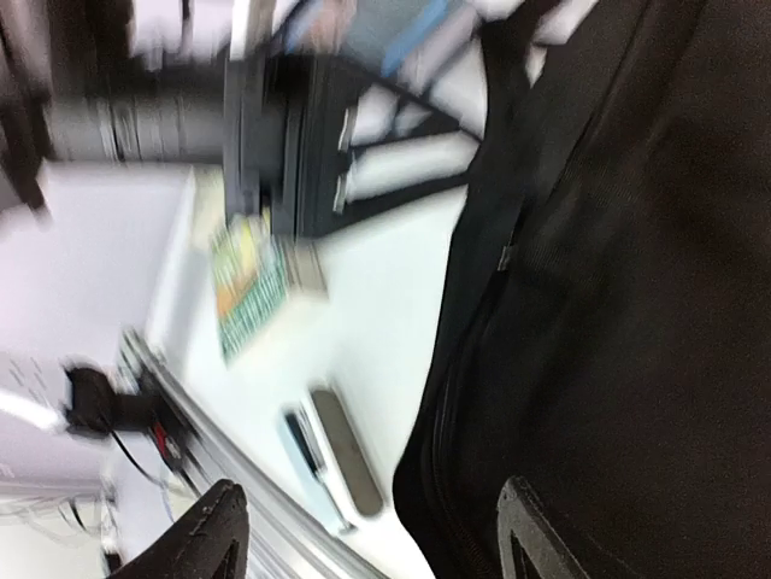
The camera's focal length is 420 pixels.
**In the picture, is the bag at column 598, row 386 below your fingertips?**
No

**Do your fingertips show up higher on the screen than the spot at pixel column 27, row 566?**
Yes

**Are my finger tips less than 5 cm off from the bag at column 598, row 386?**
No

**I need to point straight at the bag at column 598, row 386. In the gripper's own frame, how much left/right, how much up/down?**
Right by 9.8 cm, down by 2.6 cm

